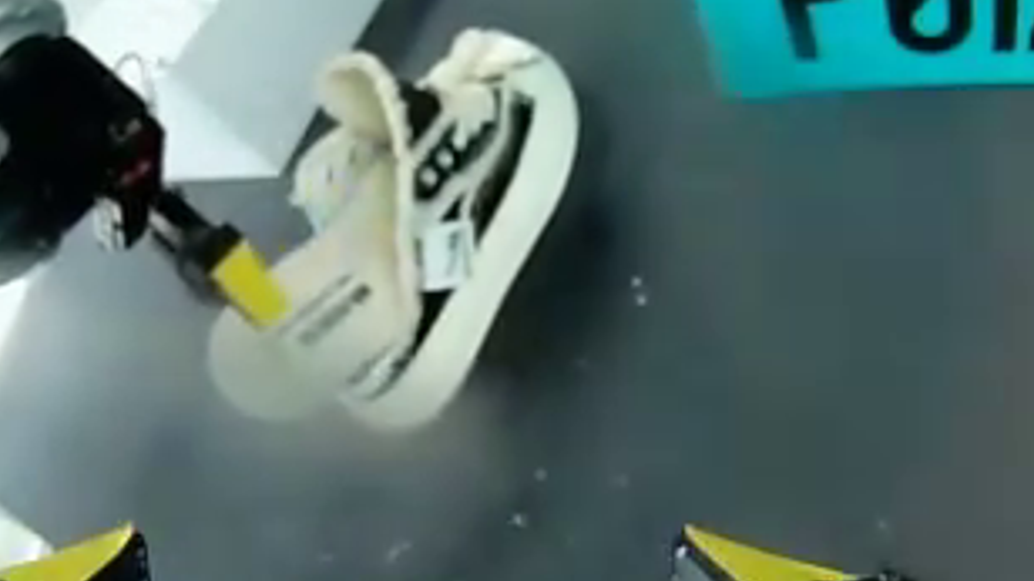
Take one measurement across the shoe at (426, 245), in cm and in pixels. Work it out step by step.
Physical span ≈ 13.3 cm
Opposite edges: (293, 188), (512, 282)
Apparent span = √((512 - 293)² + (282 - 188)²) = 238 px
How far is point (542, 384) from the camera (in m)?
0.362
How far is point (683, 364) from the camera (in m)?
0.324
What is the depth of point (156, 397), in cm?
54.6
